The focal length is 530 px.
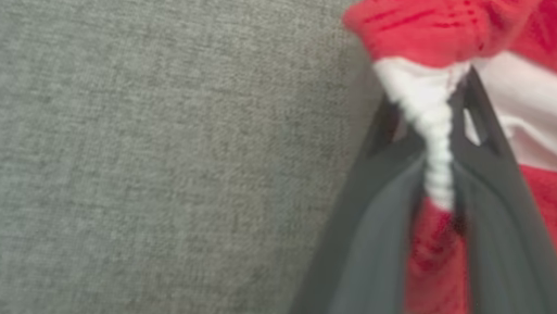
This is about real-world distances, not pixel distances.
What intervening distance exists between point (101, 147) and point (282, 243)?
0.145ft

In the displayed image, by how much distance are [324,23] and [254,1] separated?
19 mm

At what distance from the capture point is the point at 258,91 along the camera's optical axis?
0.442ft

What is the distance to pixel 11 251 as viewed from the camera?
0.121 m

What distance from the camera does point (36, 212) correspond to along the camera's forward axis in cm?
12.3

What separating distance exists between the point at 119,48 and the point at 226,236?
0.164ft

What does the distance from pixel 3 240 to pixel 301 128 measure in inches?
2.45

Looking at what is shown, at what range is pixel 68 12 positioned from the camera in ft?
0.438

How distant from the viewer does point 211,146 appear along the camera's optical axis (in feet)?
0.427

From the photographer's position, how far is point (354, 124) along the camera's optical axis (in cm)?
13.6

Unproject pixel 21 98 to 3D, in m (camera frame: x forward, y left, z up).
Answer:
(0.127, 0.053, 0.013)

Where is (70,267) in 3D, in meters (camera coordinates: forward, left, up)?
(0.121, 0.039, -0.020)

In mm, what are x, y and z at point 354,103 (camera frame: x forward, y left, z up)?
(137, -19, 13)

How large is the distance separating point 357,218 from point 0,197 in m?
0.082

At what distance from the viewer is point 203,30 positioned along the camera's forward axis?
13.7cm

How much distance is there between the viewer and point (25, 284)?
0.393 ft

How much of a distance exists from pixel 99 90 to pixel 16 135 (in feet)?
0.058

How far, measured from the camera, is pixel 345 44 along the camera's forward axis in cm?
14.1
